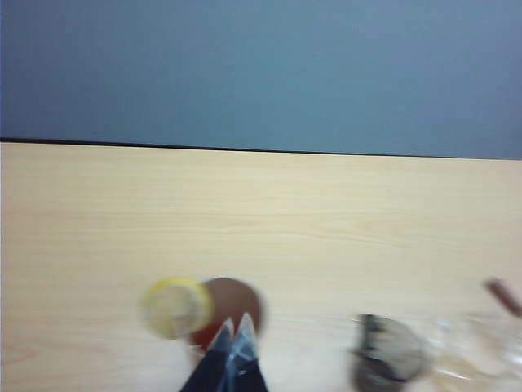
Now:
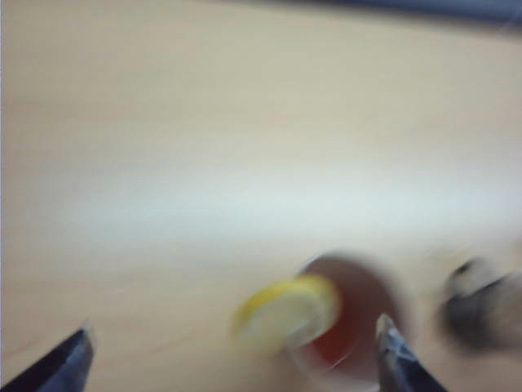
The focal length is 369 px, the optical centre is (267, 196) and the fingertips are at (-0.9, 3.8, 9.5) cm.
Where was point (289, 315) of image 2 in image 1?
[175, 302]
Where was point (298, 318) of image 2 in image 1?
[181, 305]
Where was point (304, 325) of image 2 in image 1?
[185, 312]
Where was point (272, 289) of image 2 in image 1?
[164, 281]
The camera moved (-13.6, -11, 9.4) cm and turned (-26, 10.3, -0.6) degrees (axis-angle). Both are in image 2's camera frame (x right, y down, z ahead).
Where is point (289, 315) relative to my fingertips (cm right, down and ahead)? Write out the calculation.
In image 1: (175, 302)
Lens distortion: small
Without the rotation = (175, 302) rotated by (26, -10.3, 0.6) degrees = (102, 131)
Disparity in x = 102 - 289 = -187 px
Pixels from centre = 102 - 267 = -165 px
Depth = (focal length * move right - pixels from centre * move ahead) / disparity = (369 * (-13.6) - (-165) * 9.4) / (-187) = (-5018.4 - (-1551)) / (-187) = -3467.4 / (-187) = 18.5 cm
Right of the camera = (x - centre x) * depth / focal length = (289 - 267) * 18.5 / 369 = 1.1 cm
Down from the camera = (y - centre y) * depth / focal length = (315 - 196) * 18.5 / 369 = 6.0 cm
From the fingertips = (right, down, depth) - fingertips = (1.1, 6.0, 18.5) - (-0.9, 3.8, 9.5) = (2.0, 2.2, 9.0) cm
Would closing now pinch that exact spot? no
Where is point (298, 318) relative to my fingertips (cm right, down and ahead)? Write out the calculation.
In image 1: (181, 305)
Lens distortion: small
Without the rotation = (181, 305) rotated by (26, -10.3, 0.6) degrees = (109, 134)
Disparity in x = 109 - 298 = -189 px
Pixels from centre = 109 - 267 = -158 px
Depth = (focal length * move right - pixels from centre * move ahead) / disparity = (369 * (-13.6) - (-158) * 9.4) / (-189) = (-5018.4 - (-1485.2)) / (-189) = -3533.2 / (-189) = 18.7 cm
Right of the camera = (x - centre x) * depth / focal length = (298 - 267) * 18.7 / 369 = 1.6 cm
Down from the camera = (y - centre y) * depth / focal length = (318 - 196) * 18.7 / 369 = 6.2 cm
From the fingertips = (right, down, depth) - fingertips = (1.6, 6.2, 18.7) - (-0.9, 3.8, 9.5) = (2.5, 2.4, 9.2) cm
Would closing now pinch that exact spot? no
